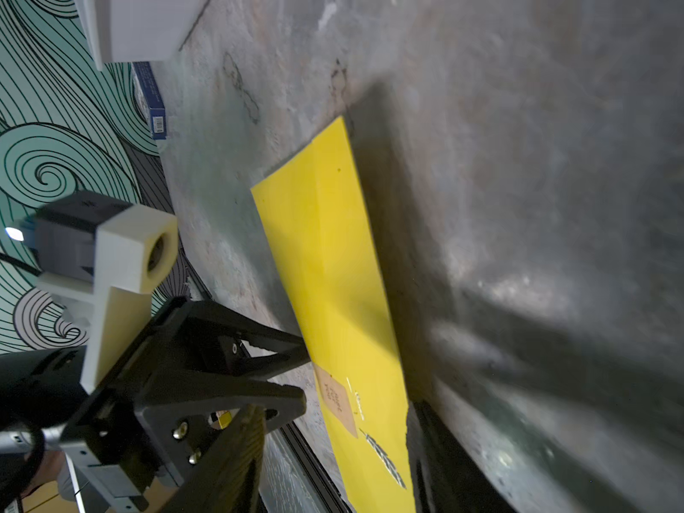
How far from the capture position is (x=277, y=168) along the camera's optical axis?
14.9cm

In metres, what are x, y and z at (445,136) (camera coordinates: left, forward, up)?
(-0.026, 0.075, 0.029)

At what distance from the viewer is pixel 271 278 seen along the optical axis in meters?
0.200

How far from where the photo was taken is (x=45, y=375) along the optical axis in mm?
159

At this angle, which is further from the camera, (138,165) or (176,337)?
(138,165)

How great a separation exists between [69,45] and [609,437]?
73.9 centimetres

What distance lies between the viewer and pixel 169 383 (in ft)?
0.456

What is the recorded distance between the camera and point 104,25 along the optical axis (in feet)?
0.544

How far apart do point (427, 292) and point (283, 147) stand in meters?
0.093

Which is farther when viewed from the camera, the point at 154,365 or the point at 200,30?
the point at 200,30

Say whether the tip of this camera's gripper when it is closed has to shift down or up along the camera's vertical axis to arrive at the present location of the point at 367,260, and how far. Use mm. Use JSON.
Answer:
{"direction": "up", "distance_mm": 49}

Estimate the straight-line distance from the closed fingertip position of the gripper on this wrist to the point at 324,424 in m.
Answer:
0.124

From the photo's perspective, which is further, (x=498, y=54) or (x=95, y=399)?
(x=95, y=399)

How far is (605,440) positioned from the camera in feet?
0.223

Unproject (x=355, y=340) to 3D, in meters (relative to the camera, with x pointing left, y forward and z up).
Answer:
(-0.006, 0.128, -0.034)

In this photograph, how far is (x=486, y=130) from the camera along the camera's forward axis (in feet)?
0.221

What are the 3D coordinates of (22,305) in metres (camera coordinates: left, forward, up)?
(0.631, 0.538, -0.091)

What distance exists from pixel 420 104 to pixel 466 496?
0.287 feet

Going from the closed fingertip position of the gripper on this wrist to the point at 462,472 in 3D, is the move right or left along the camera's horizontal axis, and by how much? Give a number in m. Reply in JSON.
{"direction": "right", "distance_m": 0.031}

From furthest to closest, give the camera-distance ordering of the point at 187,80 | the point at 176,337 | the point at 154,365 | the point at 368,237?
the point at 187,80, the point at 176,337, the point at 154,365, the point at 368,237

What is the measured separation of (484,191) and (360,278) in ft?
0.173

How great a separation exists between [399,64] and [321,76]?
36 millimetres

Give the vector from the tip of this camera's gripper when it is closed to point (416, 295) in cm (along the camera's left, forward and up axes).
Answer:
(-2.9, 0.2, 3.8)

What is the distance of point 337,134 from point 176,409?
136 mm

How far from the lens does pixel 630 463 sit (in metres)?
0.066

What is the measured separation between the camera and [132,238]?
0.383 ft

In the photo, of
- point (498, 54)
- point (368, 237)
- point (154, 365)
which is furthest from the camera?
point (154, 365)
